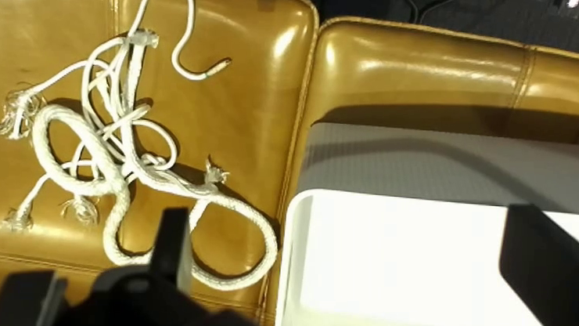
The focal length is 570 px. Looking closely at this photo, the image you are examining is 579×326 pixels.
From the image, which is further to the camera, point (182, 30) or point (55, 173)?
point (55, 173)

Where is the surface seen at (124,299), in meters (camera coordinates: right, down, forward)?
(-0.032, 0.026, 0.108)

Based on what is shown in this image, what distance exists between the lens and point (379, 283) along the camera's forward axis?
71.6cm

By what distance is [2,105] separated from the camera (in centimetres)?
67.6

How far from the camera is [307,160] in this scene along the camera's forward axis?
1.819 feet

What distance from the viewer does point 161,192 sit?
0.712 metres

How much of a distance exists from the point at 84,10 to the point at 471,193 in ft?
1.444

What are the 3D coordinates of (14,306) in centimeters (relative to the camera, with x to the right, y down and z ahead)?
(-5.0, 2.6, 10.1)

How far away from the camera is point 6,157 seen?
71.1 centimetres

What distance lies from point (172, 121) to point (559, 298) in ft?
1.866

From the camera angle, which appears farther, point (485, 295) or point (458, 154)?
point (485, 295)

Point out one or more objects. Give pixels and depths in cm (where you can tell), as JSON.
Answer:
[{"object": "brown chair", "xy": [231, 128], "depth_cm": 65.3}, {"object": "white rope", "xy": [112, 182]}, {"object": "white bin", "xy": [403, 257], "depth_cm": 69.3}]

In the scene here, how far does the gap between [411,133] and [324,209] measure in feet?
0.439

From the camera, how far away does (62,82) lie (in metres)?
0.657

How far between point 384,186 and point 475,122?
0.183 metres

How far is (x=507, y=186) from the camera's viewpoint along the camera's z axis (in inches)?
20.53

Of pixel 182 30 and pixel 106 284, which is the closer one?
pixel 106 284

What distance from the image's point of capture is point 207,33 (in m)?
0.608
